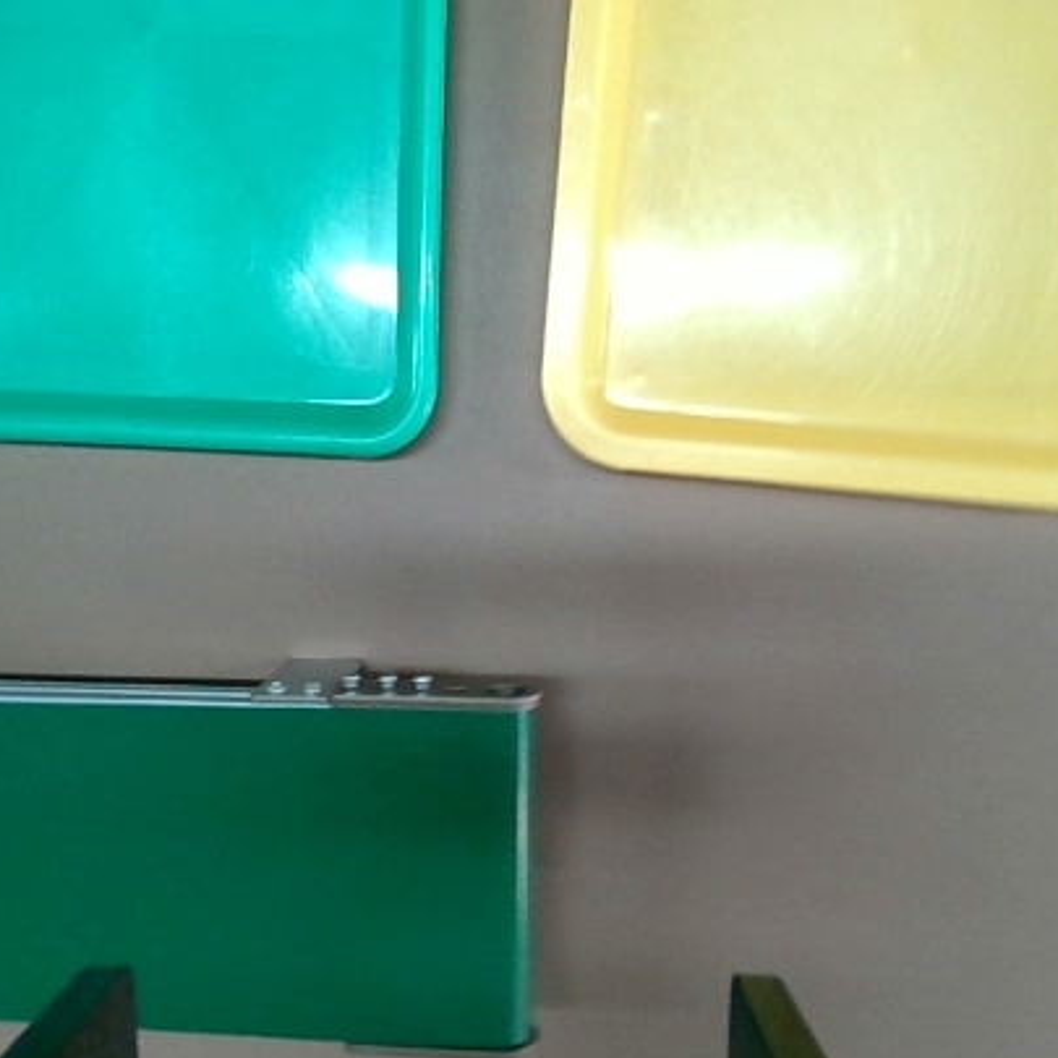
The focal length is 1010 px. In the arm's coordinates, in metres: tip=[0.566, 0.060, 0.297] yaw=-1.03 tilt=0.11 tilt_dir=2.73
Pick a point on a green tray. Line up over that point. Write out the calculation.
Green tray: pixel (144, 220)
Spot straight below the gripper: (539, 642)
Offset right in the image ≈ -0.168 m
Offset up in the image ≈ 0.186 m
Image right, in the arm's axes = (cos(yaw), sin(yaw)) = (cos(-1.03), sin(-1.03)) = (0.515, -0.857)
Image up, in the arm's axes = (-sin(yaw), cos(yaw)) = (0.857, 0.515)
Move = offset right * image right + offset up * image up = -0.168 * (0.515, -0.857) + 0.186 * (0.857, 0.515) = (0.073, 0.240) m
New position = tip + move = (0.566, 0.060) + (0.073, 0.240) = (0.639, 0.300) m
Length of the move = sqrt(0.073^2 + 0.240^2) = 0.251 m
Lined up before moving (within 0.02 m)? 0.251 >= 0.02, so no
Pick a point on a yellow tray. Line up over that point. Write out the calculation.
Yellow tray: pixel (886, 246)
Spot straight below the gripper: (539, 642)
Offset right in the image ≈ 0.144 m
Offset up in the image ≈ 0.166 m
Image right, in the arm's axes = (cos(yaw), sin(yaw)) = (cos(-1.03), sin(-1.03)) = (0.515, -0.857)
Image up, in the arm's axes = (-sin(yaw), cos(yaw)) = (0.857, 0.515)
Move = offset right * image right + offset up * image up = 0.144 * (0.515, -0.857) + 0.166 * (0.857, 0.515) = (0.216, -0.038) m
New position = tip + move = (0.566, 0.060) + (0.216, -0.038) = (0.782, 0.022) m
Length of the move = sqrt(0.216^2 + (-0.038)^2) = 0.219 m
Lined up before moving (within 0.02 m)? 0.219 >= 0.02, so no
